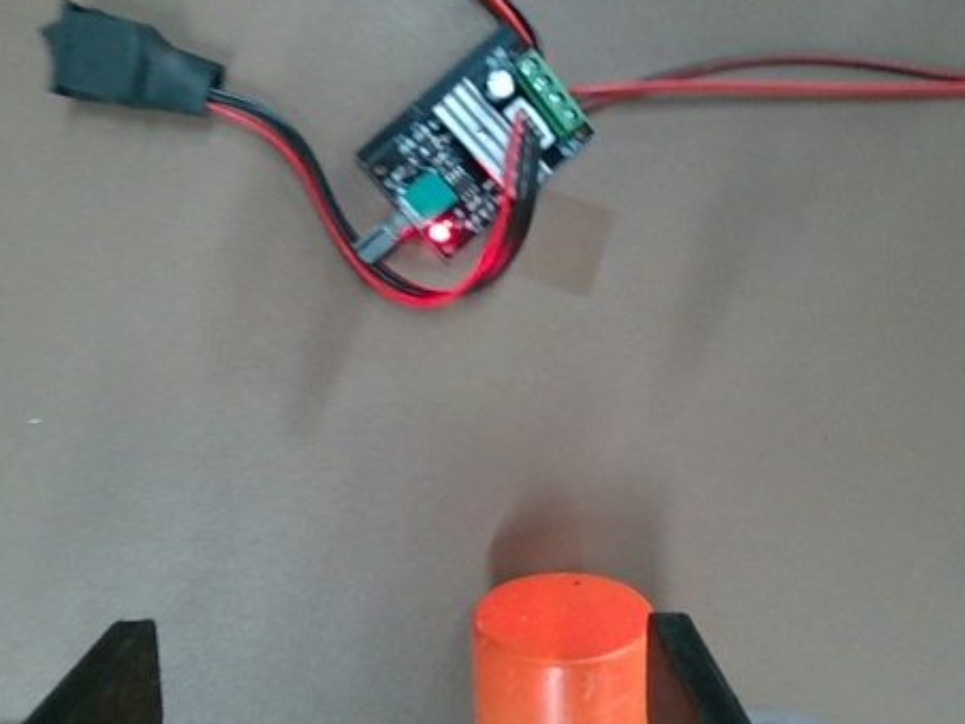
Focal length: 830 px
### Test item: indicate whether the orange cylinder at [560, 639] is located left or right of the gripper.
Right.

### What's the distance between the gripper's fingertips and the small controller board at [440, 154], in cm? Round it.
11 cm.

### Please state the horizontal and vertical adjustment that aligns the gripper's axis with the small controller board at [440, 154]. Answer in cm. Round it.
Right 1 cm, then up 10 cm.

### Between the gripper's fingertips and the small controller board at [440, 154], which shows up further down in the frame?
The gripper's fingertips.

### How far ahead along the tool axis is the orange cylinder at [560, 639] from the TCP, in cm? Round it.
3 cm.

